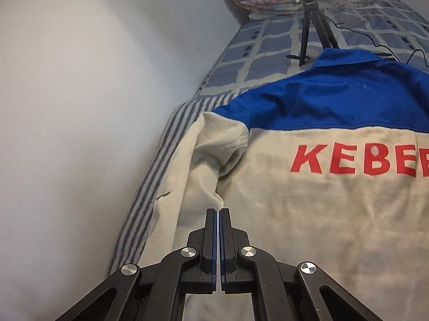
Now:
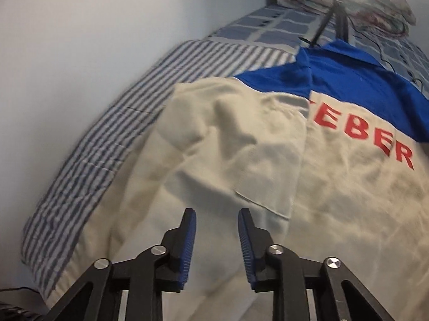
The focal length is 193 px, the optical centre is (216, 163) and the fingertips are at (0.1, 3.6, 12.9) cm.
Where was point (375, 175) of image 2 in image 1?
[403, 208]
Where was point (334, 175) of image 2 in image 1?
[360, 230]
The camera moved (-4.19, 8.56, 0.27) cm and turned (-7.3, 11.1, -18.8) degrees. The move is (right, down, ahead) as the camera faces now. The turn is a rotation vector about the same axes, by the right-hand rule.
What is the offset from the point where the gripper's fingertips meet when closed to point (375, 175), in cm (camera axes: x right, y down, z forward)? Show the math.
Match in image 1: (403, 208)
Lens distortion: too large to triangulate
Estimated depth ≈ 19.1 cm
Right of the camera ≈ 21.2 cm
Down from the camera ≈ 1.5 cm
Offset = (right, down, depth) - fingertips = (21.2, 1.5, 19.1) - (0.1, 3.6, 12.9) = (21.1, -2.1, 6.2) cm
Would the fingertips close on that exact spot? no
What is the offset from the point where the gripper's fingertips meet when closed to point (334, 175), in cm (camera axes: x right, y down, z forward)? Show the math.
Match in image 1: (360, 230)
Lens distortion: too large to triangulate
Estimated depth ≈ 20.4 cm
Right of the camera ≈ 14.5 cm
Down from the camera ≈ 1.4 cm
Offset = (right, down, depth) - fingertips = (14.5, 1.4, 20.4) - (0.1, 3.6, 12.9) = (14.4, -2.2, 7.5) cm
Would the fingertips close on that exact spot? no
